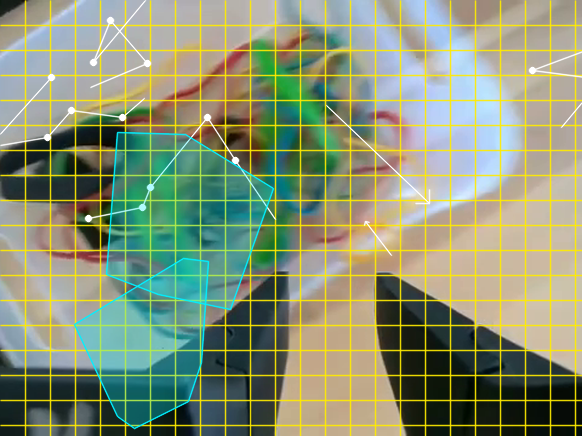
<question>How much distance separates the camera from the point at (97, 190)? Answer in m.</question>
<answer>0.176</answer>
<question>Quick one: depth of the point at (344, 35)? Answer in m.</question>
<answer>0.220</answer>
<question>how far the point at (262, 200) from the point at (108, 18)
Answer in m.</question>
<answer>0.137</answer>
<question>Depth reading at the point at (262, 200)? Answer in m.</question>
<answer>0.201</answer>
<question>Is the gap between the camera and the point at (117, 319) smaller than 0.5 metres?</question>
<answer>Yep</answer>
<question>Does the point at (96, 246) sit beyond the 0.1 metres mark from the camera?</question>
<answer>Yep</answer>
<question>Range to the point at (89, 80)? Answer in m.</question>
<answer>0.217</answer>
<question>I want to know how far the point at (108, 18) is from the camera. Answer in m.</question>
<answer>0.218</answer>
